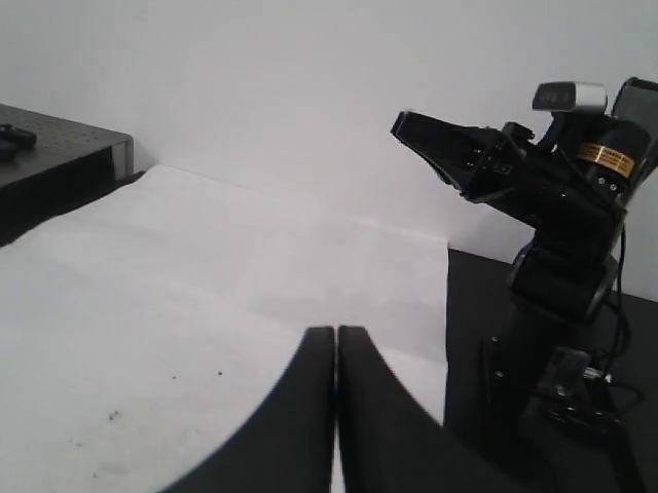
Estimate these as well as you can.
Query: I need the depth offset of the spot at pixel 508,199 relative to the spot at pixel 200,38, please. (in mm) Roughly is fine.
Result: -454
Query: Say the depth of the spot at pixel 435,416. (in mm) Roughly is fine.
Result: 552
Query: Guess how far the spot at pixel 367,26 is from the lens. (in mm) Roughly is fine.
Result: 821
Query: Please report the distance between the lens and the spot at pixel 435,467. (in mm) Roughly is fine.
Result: 64
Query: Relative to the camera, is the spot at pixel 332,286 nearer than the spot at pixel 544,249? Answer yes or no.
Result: no
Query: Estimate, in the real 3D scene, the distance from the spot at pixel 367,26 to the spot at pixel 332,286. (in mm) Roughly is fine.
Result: 420
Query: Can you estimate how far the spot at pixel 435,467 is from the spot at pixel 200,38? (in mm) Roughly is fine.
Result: 918
